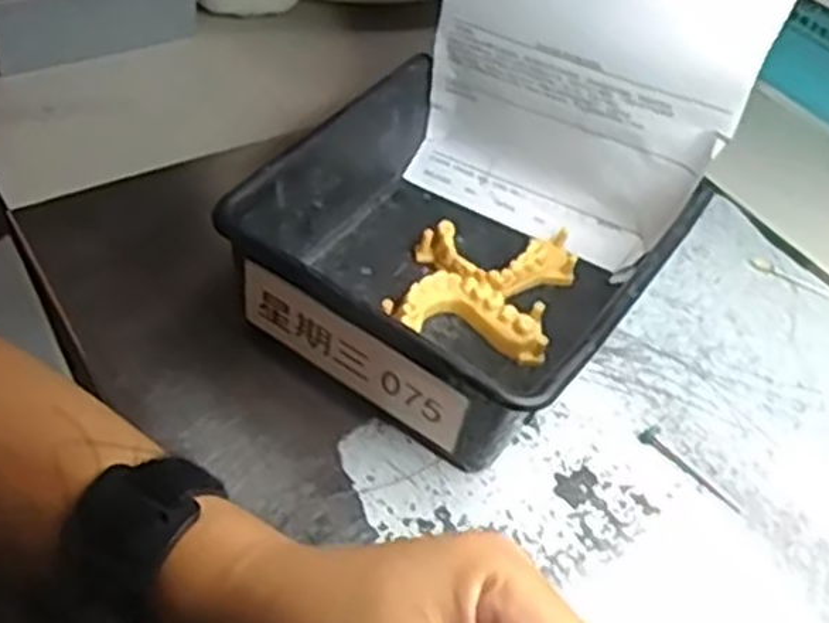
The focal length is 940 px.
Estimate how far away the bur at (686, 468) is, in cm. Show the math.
Edge pixels: (639, 433), (741, 509)
Real size ≈ 5.5 cm
Size in pixels = √((741 − 639)² + (509 − 433)²) = 127 px
Distance = focal length × real size ÷ size in pixels = 940 × 5.5 ÷ 127 = 40.7 cm
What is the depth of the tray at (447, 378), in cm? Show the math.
Edge pixels: (271, 159), (579, 373)
Real size ≈ 17.4 cm
Size in pixels = √((579 − 271)² + (373 − 159)²) = 375 px
Distance = focal length × real size ÷ size in pixels = 940 × 17.4 ÷ 375 = 43.6 cm
